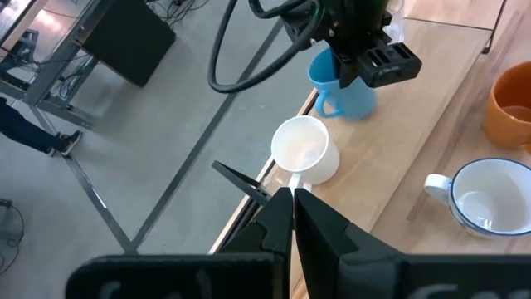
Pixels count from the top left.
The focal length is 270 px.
<question>Which sideways nudge to the handle at pixel (437, 183) is the risky one with the blue mug at pixel (351, 100) nearby, left or right from the camera's view?</question>
<answer>left</answer>
<question>If the robot must leave behind whichever item appears nearer the bottom of the photo, which of the orange mug at pixel (508, 117) or the handle at pixel (437, 183) does it take?</question>
<answer>the orange mug</answer>
<question>Which would use up less space in a suitcase: the white cup at pixel (304, 153) or the handle at pixel (437, 183)?</question>
<answer>the handle</answer>
<question>Which way, right or left in the camera's view, would the handle at pixel (437, 183) move if kicked on the side turned away from the blue mug at pixel (351, 100)?</question>
<answer>left</answer>
<question>When passing the white cup at pixel (304, 153) over to the orange mug at pixel (508, 117), does the object travel rightward in the photo?</question>
<answer>yes</answer>
<question>Numbering the items starting from the image's right edge, which gets number 1, the orange mug at pixel (508, 117) or the white cup at pixel (304, 153)?</question>
<answer>the orange mug</answer>
